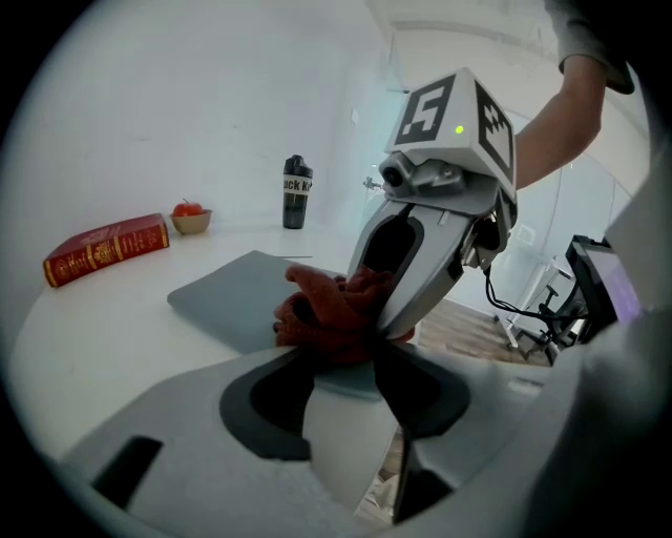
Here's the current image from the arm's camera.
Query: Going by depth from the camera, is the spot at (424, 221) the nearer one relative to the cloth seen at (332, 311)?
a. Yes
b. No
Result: b
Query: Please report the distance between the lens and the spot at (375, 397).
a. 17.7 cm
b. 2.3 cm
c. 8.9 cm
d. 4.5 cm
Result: c
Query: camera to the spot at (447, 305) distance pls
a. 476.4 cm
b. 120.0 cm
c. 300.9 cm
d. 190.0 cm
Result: d
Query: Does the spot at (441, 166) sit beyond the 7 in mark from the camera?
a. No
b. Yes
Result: a
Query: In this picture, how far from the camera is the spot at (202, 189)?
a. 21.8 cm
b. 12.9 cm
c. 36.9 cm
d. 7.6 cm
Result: c
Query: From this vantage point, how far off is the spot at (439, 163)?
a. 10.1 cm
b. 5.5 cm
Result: a
